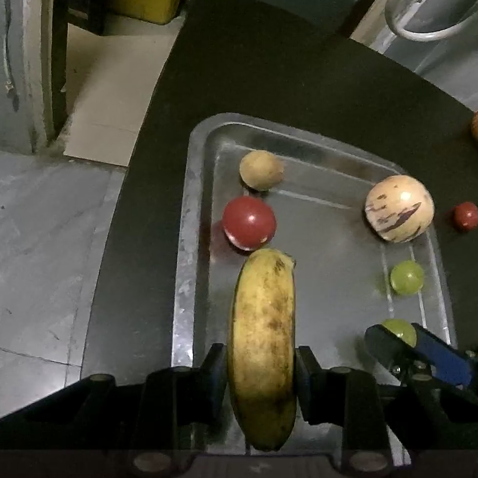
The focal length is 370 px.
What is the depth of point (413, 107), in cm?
39.4
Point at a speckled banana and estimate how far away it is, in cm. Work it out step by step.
Location: (263, 344)
Edge pixels: (227, 350), (294, 349)
Size in pixels = √((294 - 227)² + (350 - 349)²) = 67 px
Real size ≈ 2.6 cm
Distance from the camera = focal length · real size / size in pixels = 370 · 2.6 / 67 = 14.4 cm
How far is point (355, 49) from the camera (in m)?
0.400
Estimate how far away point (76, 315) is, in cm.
84.7
